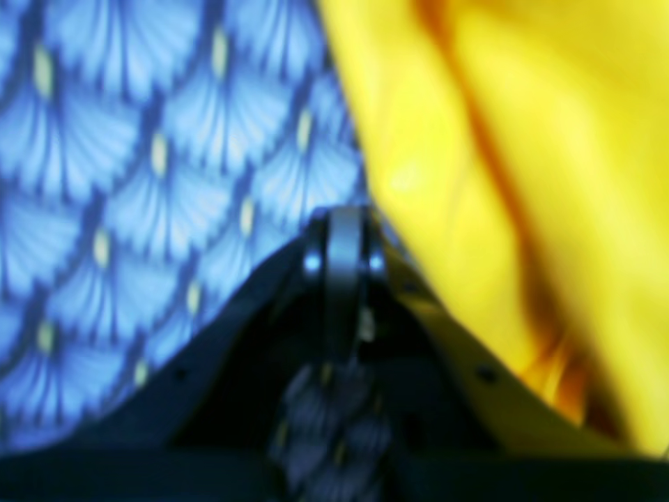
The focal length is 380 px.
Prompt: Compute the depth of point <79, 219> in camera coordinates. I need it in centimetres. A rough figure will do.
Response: Looks like 9 centimetres.

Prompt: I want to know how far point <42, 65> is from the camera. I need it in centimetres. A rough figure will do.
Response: It's 8 centimetres away.

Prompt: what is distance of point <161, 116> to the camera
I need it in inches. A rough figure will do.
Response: Approximately 4 inches.

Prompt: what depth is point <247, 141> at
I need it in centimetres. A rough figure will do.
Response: 10 centimetres.

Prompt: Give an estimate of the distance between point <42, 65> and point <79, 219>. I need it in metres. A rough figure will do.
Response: Just about 0.04 metres.

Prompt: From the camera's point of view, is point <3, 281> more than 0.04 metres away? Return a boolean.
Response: true

